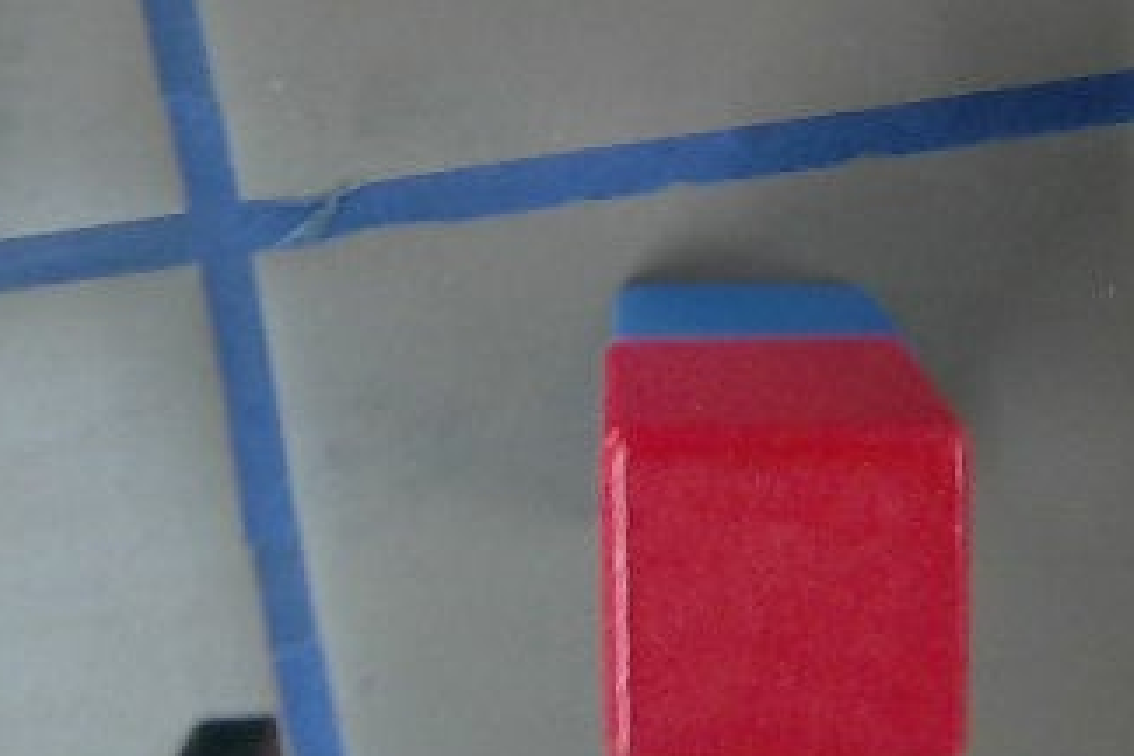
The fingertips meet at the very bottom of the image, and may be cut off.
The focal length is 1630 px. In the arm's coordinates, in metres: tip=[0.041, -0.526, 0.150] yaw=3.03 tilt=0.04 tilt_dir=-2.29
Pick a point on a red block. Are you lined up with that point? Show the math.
Red block: pixel (785, 474)
Spot straight below the gripper: (730, 568)
Offset right in the image ≈ 0.007 m
Offset up in the image ≈ 0.012 m
Image right, in the arm's axes = (cos(yaw), sin(yaw)) = (cos(3.03), sin(3.03)) = (-0.994, 0.111)
Image up, in the arm's axes = (-sin(yaw), cos(yaw)) = (-0.111, -0.994)
Move = offset right × image right + offset up × image up = 0.007 × (-0.994, 0.111) + 0.012 × (-0.111, -0.994) = (-0.008, -0.011) m
New position = tip + move = (0.041, -0.526) + (-0.008, -0.011) = (0.033, -0.537) m
Distance to move = √((-0.008)² + (-0.011)²) = 0.014 m
Lined up (within 0.02 m)? 0.014 < 0.02, so yes
